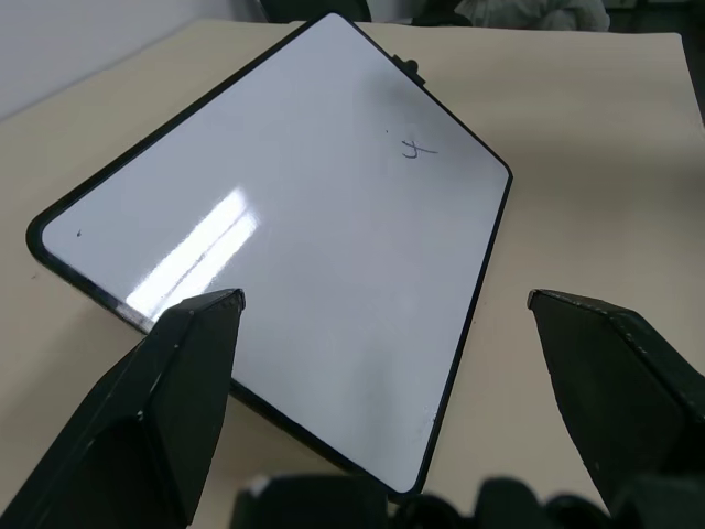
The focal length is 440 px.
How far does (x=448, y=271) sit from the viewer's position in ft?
0.881

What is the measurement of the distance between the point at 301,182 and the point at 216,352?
165 millimetres

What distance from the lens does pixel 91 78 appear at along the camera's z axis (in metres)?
0.643

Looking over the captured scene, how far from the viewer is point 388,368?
21.5cm

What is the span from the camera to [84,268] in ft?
0.530

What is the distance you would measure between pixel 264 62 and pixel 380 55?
0.112 m

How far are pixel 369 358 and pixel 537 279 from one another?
0.142 meters

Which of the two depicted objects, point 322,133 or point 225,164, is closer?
point 225,164

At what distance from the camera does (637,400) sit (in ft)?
0.220

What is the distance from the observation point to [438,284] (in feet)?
0.849

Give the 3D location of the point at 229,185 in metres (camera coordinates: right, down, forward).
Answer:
(-0.061, -0.041, 0.211)

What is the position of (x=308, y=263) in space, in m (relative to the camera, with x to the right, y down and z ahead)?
(-0.023, -0.003, 0.217)

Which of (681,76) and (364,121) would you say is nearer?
(364,121)

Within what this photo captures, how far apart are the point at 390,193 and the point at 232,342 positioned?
19.0 cm

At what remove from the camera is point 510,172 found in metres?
0.356

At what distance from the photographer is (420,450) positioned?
0.205 metres

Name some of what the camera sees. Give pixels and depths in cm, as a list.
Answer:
- drawing (418, 149): 30.3 cm

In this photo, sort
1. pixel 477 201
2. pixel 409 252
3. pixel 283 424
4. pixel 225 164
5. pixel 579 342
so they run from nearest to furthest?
pixel 579 342 → pixel 283 424 → pixel 225 164 → pixel 409 252 → pixel 477 201
